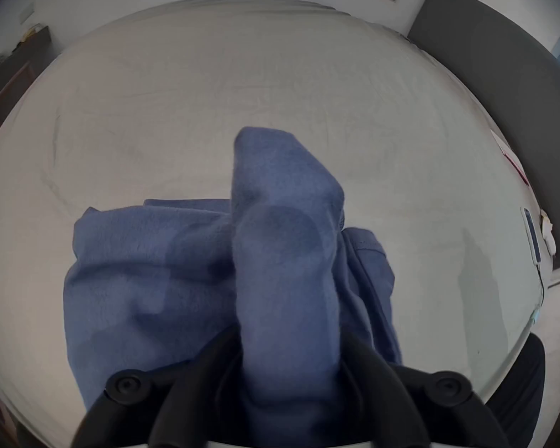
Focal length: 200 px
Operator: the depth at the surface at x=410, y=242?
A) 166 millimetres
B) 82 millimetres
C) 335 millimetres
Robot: A) 166 millimetres
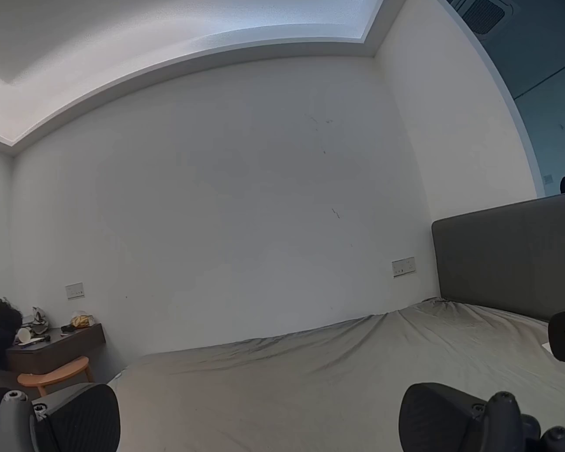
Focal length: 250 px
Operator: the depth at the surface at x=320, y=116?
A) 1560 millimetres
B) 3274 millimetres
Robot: A) 1560 millimetres
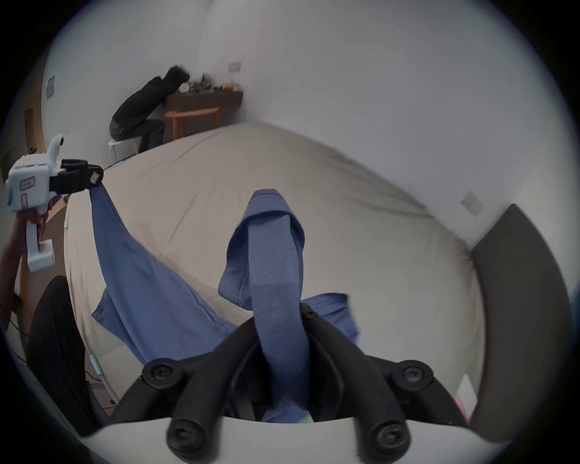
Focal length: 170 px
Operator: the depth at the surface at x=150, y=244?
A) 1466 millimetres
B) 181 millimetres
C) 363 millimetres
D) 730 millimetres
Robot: C) 363 millimetres
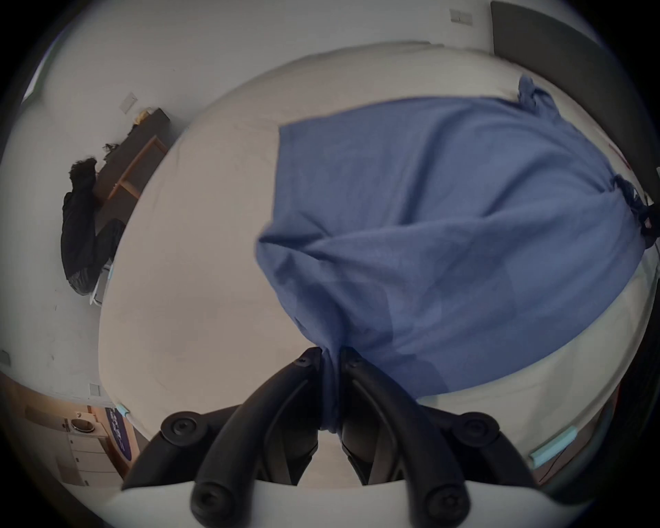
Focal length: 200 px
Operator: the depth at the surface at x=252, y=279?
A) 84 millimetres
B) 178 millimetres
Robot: B) 178 millimetres
